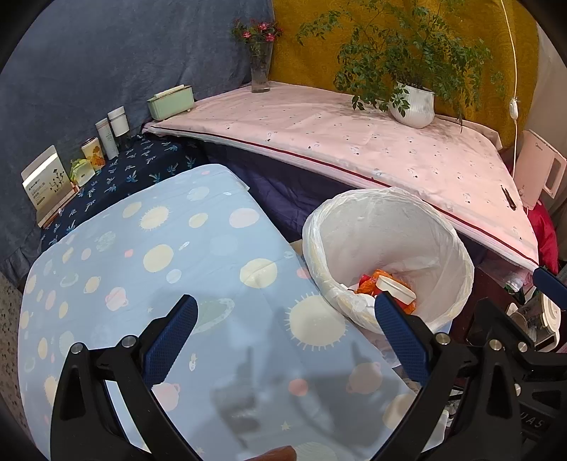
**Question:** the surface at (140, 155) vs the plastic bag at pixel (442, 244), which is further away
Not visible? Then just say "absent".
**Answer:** the surface at (140, 155)

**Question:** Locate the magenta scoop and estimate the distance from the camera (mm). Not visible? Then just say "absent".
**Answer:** absent

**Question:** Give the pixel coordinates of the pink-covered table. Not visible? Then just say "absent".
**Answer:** (354, 141)

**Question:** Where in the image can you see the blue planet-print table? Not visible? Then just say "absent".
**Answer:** (159, 255)

